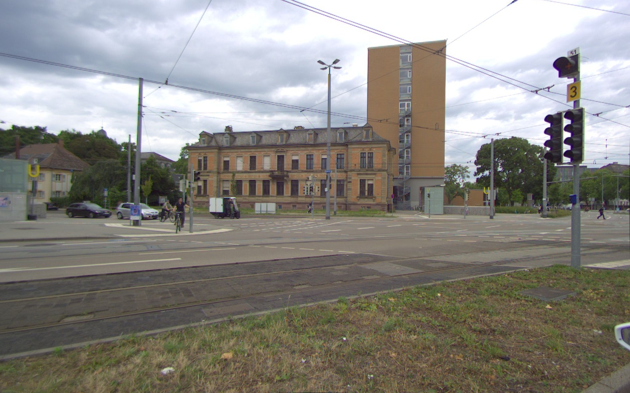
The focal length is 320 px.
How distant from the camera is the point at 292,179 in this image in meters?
57.9

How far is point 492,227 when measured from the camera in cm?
2020

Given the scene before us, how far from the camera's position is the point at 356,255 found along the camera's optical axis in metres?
9.02

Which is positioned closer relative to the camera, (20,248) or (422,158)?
(20,248)

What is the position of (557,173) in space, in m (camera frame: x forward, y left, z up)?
(57.27, -42.57, 4.35)

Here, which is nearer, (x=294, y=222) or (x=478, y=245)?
(x=478, y=245)

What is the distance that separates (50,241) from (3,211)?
14.4 m

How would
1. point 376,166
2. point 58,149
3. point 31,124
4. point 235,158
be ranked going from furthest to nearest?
point 31,124 > point 58,149 > point 235,158 > point 376,166

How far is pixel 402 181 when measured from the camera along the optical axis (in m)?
74.7

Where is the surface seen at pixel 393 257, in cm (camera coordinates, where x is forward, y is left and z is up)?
(892, -209, -156)

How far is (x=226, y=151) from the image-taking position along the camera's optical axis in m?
57.9

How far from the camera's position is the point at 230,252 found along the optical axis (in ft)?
30.4

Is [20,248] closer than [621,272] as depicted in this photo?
No

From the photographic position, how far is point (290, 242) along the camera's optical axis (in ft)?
39.2

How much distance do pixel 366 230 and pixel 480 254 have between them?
27.1 feet

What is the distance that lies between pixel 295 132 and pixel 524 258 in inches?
1997

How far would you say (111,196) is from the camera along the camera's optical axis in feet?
184

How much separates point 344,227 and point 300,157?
3661cm

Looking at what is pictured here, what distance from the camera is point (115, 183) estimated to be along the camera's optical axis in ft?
191

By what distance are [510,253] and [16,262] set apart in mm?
13133

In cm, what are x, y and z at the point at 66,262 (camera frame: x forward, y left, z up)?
(755, 586, -143)

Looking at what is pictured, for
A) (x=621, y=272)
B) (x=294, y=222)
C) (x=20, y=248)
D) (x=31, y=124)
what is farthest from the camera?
(x=31, y=124)

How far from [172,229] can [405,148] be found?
6747 cm
